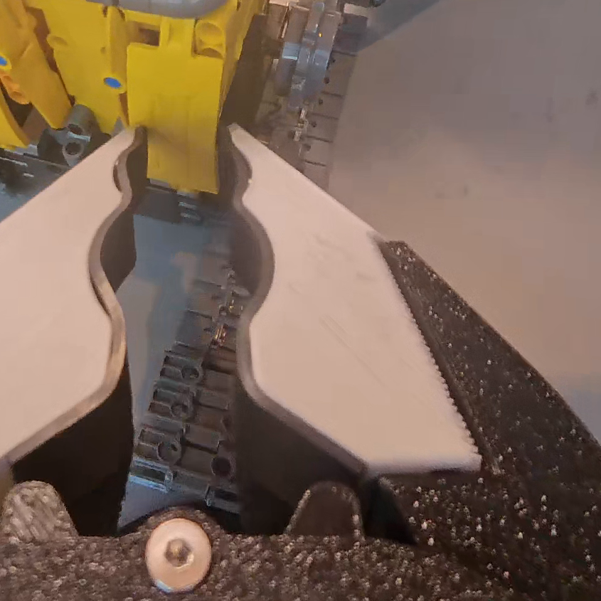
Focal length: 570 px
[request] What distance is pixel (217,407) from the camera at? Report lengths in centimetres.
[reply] That's 18.1 cm.
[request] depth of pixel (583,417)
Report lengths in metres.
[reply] Around 0.214 m.
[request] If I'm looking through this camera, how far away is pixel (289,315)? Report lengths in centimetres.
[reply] That's 8.6 cm.
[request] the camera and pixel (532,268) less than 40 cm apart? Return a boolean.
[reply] true
